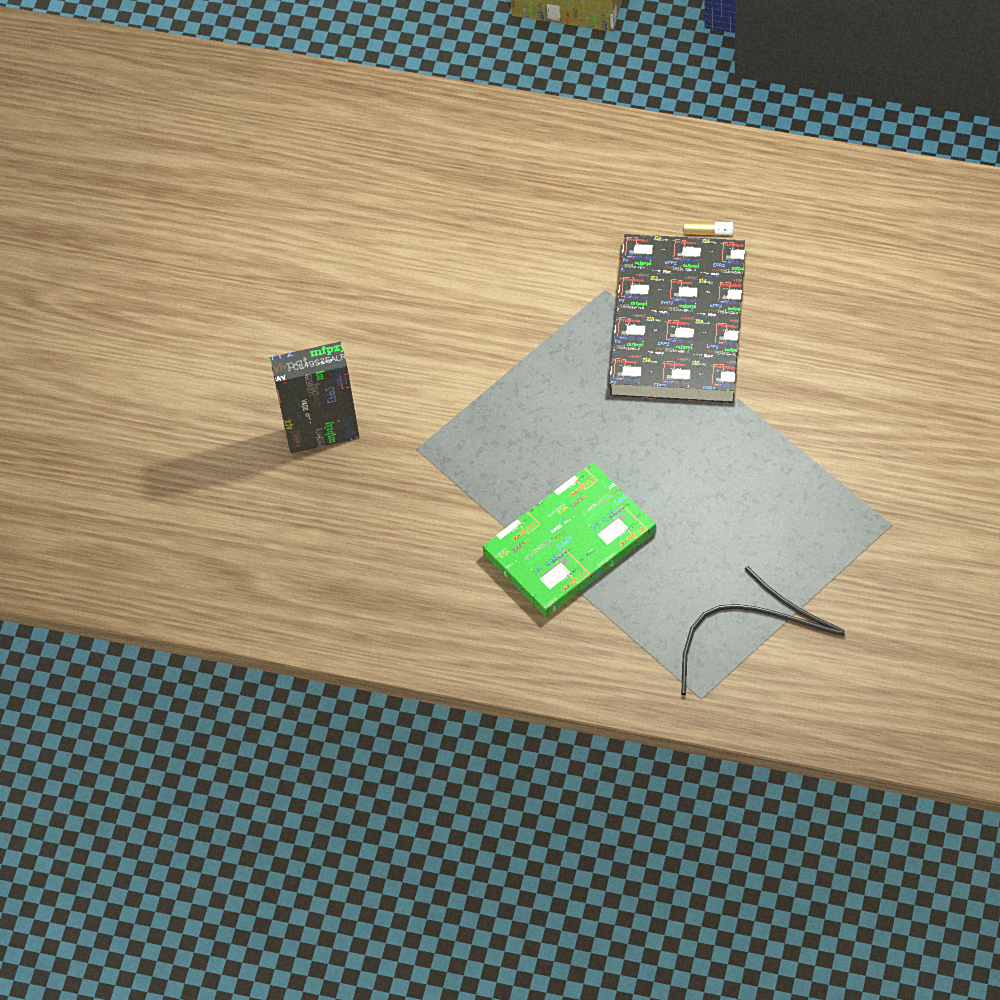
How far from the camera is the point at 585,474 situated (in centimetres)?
423.6

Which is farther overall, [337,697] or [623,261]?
[337,697]

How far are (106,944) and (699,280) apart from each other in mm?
1374

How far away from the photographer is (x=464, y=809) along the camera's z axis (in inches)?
195.39

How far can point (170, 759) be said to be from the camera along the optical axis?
503.1 centimetres

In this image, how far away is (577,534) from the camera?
419.3 centimetres

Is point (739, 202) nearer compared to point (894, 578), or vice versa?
point (894, 578)

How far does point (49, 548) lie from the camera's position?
4250 millimetres

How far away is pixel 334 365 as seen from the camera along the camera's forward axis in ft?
13.64

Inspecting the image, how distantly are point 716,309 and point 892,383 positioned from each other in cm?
25.1

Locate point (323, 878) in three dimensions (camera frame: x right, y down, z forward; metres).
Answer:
(-0.263, 0.565, 4.919)

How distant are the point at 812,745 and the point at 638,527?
0.37m

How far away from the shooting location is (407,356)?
436.8 cm

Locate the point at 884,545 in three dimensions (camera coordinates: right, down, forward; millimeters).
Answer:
(489, 58, 4187)

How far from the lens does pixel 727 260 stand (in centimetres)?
437.9

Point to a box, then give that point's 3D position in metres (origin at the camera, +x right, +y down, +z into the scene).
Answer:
[569,539], at (0.088, 0.050, 4.190)

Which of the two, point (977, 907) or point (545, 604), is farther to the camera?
point (977, 907)

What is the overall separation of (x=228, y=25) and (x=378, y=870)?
162.9 centimetres
